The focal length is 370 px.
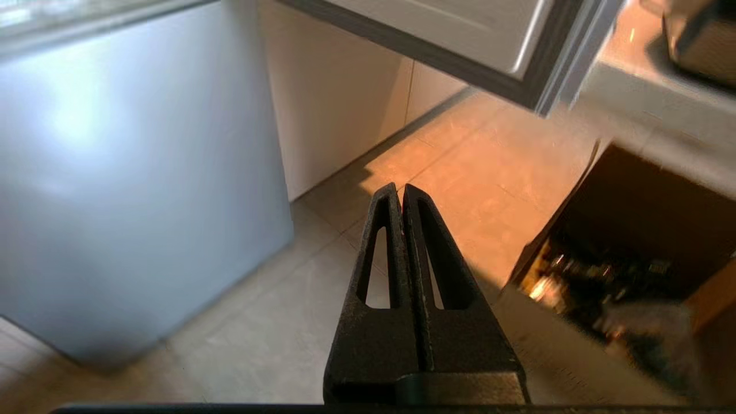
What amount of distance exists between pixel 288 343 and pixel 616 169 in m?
1.022

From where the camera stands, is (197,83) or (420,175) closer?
(197,83)

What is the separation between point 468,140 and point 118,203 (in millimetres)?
1246

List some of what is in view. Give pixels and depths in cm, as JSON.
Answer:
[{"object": "floor tiles", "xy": [460, 190], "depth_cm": 136.5}]

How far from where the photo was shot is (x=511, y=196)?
1348 mm

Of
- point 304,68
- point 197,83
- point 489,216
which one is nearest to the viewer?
point 197,83

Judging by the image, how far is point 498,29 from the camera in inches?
14.34

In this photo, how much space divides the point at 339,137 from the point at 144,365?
83.5cm

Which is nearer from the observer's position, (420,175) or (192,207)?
(192,207)

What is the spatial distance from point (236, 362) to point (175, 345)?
0.179 m

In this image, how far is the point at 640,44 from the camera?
0.399 meters

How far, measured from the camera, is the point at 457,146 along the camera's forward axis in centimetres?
150.8

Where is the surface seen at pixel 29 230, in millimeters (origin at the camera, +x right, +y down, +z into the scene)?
(-534, 40, 583)

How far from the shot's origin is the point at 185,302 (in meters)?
0.942

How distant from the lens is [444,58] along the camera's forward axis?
41.9cm

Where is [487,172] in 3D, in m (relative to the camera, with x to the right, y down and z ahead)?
(0.455, -0.130, 1.425)

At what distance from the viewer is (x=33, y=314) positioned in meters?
0.661

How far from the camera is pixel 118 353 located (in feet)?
2.856
